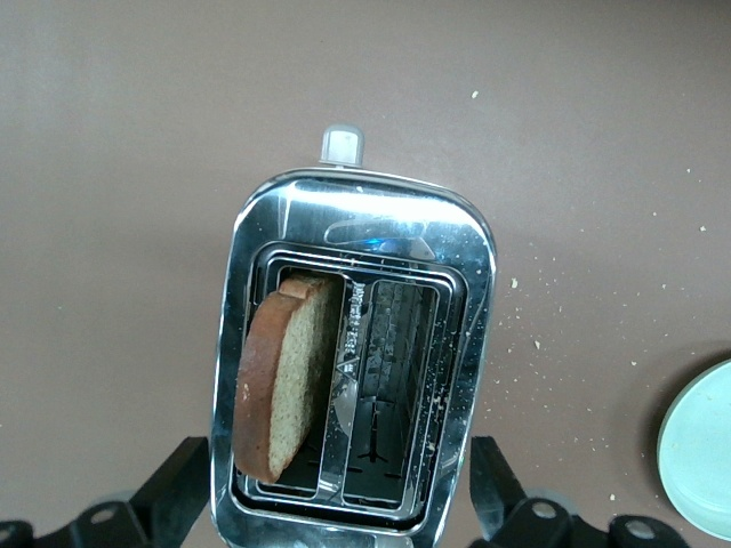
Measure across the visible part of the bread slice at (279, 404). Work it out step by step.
Physical size ≈ 10.9 cm
Opposite edges: (268, 482), (299, 274)
Apparent size = √((299 − 268)² + (482 − 274)²) = 210 px
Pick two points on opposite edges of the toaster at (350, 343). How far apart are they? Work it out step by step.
Physical size ≈ 14.9 cm
Opposite edges: (220, 327), (483, 360)
Apparent size = √((483 − 220)² + (360 − 327)²) = 265 px
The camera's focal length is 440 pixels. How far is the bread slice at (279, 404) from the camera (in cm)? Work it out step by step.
Depth = focal length × physical size ÷ apparent size = 440 × 10.9 ÷ 210 = 22.8 cm
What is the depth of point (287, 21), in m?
0.39
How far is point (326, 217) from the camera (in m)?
0.23
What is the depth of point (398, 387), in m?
0.38
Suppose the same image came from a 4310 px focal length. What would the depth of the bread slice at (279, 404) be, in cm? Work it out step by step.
Depth = focal length × physical size ÷ apparent size = 4310 × 10.9 ÷ 210 = 223.7 cm
